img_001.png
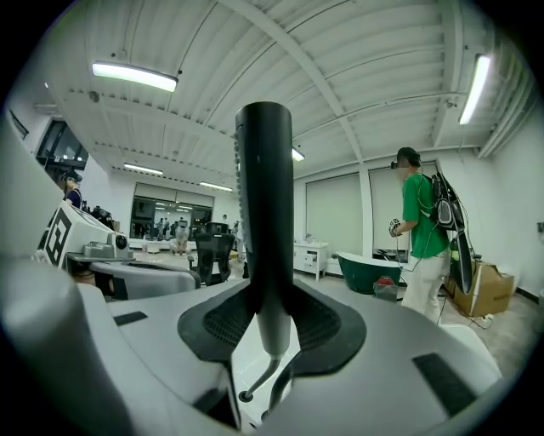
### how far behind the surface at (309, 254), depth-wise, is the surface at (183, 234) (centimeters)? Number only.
132

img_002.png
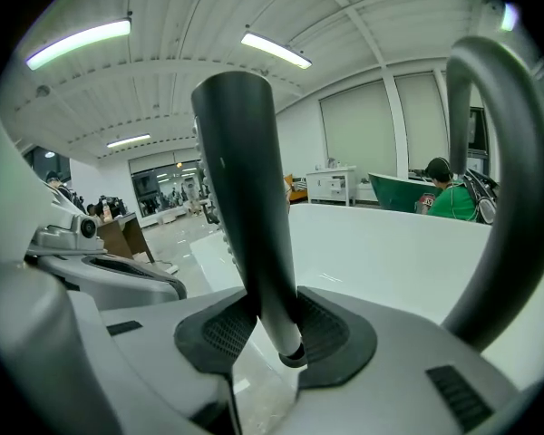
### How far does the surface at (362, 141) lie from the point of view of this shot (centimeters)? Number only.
232

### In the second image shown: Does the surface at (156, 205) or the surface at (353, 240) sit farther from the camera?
surface at (156, 205)

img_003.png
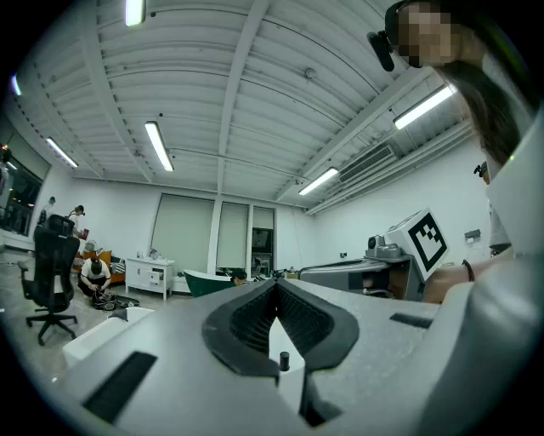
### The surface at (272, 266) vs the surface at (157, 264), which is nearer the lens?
surface at (157, 264)

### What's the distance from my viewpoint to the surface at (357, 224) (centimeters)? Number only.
294

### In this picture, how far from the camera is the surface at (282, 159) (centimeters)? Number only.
245

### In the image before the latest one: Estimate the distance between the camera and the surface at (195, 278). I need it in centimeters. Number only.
126

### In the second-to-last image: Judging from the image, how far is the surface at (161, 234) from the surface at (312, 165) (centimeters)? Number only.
434

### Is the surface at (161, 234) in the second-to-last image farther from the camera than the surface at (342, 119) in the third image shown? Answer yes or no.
yes

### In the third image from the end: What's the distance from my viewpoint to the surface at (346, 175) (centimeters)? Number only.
299

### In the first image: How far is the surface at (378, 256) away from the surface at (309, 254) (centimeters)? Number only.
154

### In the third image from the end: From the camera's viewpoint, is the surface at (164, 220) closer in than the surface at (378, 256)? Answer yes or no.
no

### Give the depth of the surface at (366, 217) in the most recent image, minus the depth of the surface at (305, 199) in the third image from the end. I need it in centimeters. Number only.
-99

